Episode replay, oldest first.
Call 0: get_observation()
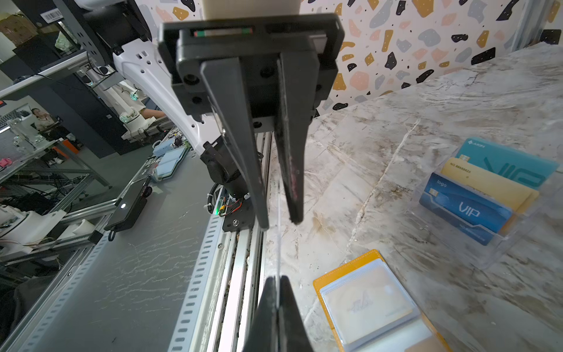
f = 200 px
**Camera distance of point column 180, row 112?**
About 34.8cm.

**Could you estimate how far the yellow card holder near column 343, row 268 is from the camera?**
It's roughly 28.3cm from the lens.

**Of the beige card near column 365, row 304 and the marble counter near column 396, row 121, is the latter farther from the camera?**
yes

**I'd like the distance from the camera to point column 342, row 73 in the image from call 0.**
About 60.3cm.

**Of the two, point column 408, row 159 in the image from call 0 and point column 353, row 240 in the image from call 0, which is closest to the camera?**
That's point column 353, row 240 in the image from call 0.

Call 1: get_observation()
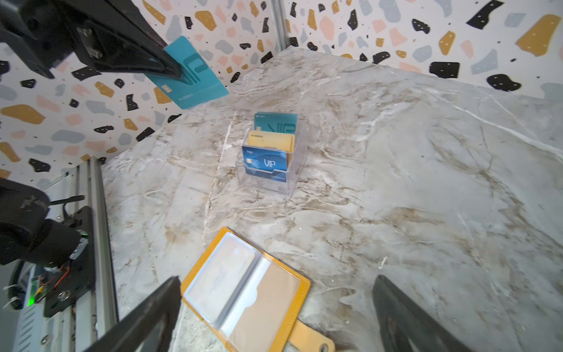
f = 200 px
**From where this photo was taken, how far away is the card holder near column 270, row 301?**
About 23.7cm from the camera.

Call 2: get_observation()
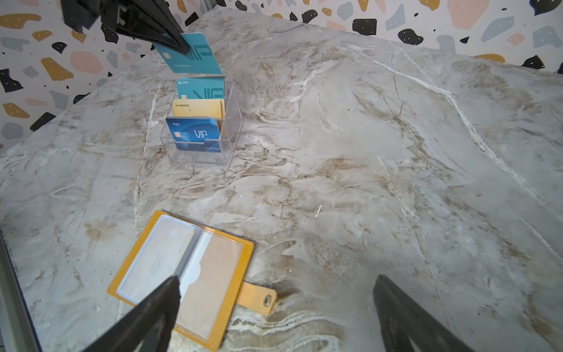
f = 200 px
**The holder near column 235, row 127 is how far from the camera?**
It's 33.3cm away.

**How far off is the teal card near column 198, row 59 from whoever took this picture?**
Roughly 26.7cm.

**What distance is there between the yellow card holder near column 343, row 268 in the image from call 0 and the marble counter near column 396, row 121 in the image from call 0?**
My estimate is 35.6cm.

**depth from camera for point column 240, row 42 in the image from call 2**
That's 50.2cm.

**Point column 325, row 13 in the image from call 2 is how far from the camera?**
About 48.4cm from the camera.

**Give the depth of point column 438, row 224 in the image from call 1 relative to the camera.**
25.1cm.

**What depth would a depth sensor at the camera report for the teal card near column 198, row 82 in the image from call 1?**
Maybe 19.0cm.

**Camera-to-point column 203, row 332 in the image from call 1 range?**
Approximately 24.2cm.

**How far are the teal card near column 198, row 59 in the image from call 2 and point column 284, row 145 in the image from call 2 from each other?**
Best guess: 16.4cm.

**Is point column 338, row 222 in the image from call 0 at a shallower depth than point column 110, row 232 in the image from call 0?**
yes

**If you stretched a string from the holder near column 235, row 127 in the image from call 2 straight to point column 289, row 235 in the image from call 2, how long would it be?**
About 19.0cm.

